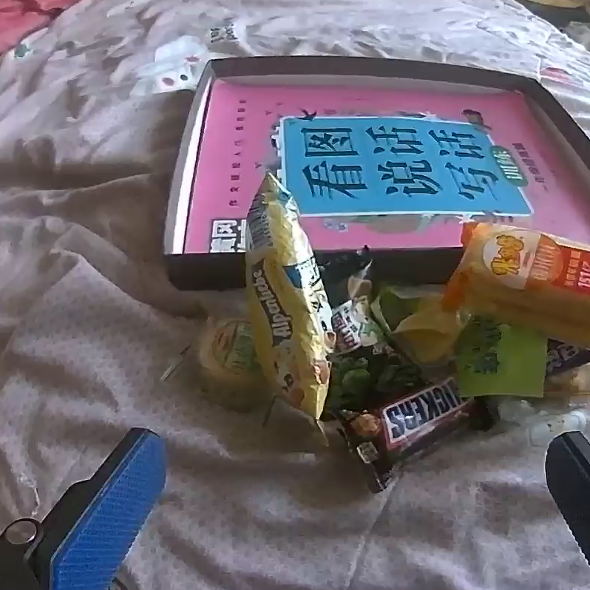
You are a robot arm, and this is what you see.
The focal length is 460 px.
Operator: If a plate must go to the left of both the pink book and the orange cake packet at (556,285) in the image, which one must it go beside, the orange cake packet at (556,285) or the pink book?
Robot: the pink book
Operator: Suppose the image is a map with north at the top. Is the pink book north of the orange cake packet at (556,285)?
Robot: yes
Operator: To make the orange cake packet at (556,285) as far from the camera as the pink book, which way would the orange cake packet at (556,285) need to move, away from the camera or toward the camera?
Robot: away from the camera
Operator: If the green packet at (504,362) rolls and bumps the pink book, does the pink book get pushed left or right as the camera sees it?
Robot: left
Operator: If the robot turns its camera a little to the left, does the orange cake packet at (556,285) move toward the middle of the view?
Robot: no
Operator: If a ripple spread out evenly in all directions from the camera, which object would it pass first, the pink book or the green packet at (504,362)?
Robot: the green packet
